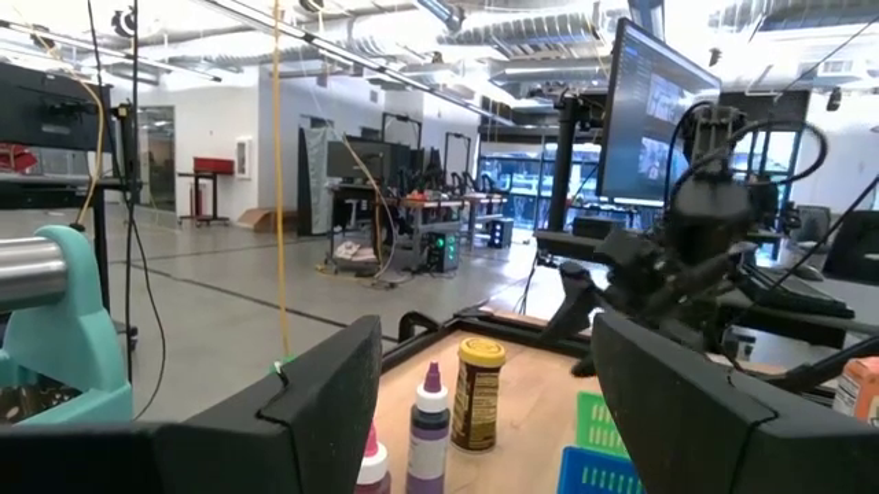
Projected onto the approach axis, the distance from the fingertips to the green basket at (599,438) comes to 243 mm.
Projected onto the approach axis, the distance from the fingertips to the white cap at (374,465) comes to 122 mm.
For alignment with the white cap at (374,465), the direction of travel is left.
In the gripper frame, the vertical correction needed to align with the white cap at (374,465) is 170 mm down.
Lining my fingers up with the green basket at (599,438) takes a sideways move of 139 mm right.
For the fingers to point right at the green basket at (599,438), the wrist-cam view says move down.
